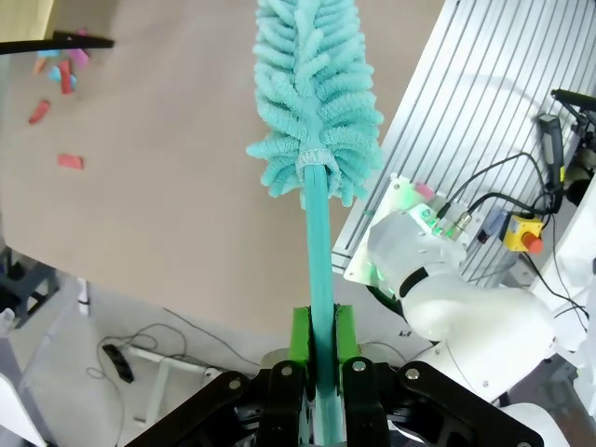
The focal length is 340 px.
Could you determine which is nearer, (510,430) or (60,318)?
(510,430)

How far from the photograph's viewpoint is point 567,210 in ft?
2.110

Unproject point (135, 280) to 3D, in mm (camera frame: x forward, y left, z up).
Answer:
(526, 283, -87)

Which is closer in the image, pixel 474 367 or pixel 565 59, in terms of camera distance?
pixel 474 367

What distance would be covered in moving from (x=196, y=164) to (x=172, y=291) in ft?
0.750

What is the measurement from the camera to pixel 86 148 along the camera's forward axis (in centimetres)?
41.5

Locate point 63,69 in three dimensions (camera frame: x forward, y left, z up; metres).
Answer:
(0.355, 0.337, 0.227)

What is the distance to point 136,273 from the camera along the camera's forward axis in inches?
20.44

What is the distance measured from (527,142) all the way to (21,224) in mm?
1004

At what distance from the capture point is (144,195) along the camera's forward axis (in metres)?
0.457

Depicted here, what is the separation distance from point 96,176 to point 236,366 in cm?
172.5

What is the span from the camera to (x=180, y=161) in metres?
0.437

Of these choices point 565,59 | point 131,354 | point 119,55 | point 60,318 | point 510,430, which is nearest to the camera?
point 510,430

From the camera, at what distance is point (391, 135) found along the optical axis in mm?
579

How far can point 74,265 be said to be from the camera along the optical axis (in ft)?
1.661

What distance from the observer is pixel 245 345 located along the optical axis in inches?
71.54

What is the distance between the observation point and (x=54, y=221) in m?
0.465

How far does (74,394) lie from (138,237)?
2675mm

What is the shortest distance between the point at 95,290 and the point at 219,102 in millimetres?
1657

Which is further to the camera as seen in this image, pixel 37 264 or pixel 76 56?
pixel 37 264

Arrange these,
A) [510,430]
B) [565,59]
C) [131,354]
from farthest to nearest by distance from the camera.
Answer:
[131,354] > [565,59] > [510,430]

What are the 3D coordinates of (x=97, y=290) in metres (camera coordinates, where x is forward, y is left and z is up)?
(1.606, 1.121, -0.332)

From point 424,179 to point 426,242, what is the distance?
138 millimetres
